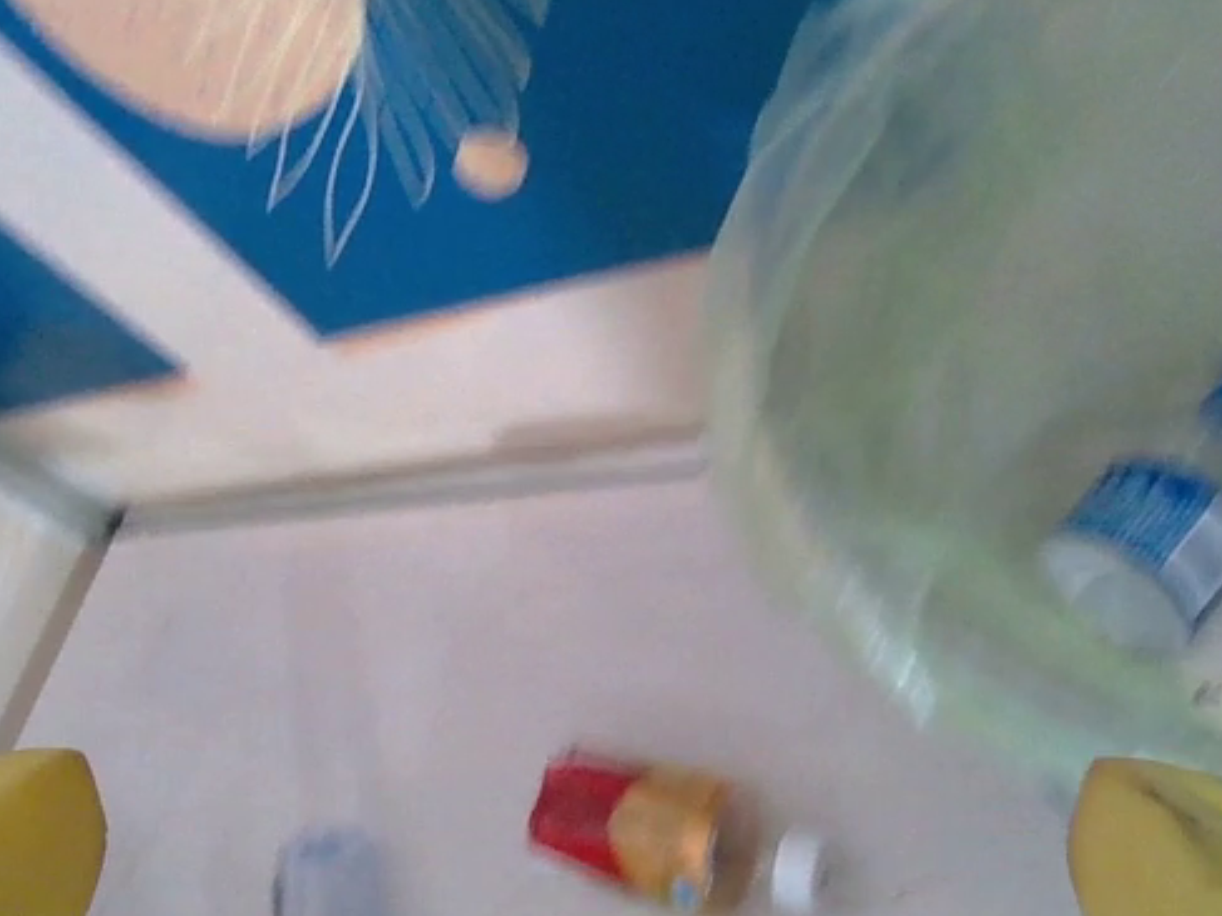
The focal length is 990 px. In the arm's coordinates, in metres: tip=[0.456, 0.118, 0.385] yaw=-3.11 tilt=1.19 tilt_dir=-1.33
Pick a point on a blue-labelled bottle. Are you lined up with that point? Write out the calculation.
Blue-labelled bottle: pixel (1150, 545)
Going straight down, the gripper lands: below the image
Offset right in the image ≈ 0.086 m
Offset up in the image ≈ 0.155 m
Image right, in the arm's axes = (cos(yaw), sin(yaw)) = (cos(-3.11), sin(-3.11)) = (-1.000, -0.032)
Image up, in the arm's axes = (-sin(yaw), cos(yaw)) = (0.032, -1.000)
Move = offset right × image right + offset up × image up = 0.086 × (-1.000, -0.032) + 0.155 × (0.032, -1.000) = (-0.081, -0.158) m
New position = tip + move = (0.456, 0.118) + (-0.081, -0.158) = (0.375, -0.040) m
Length of the move = √((-0.081)² + (-0.158)²) = 0.178 m
Lined up (within 0.02 m)? 0.178 ≥ 0.02, so no
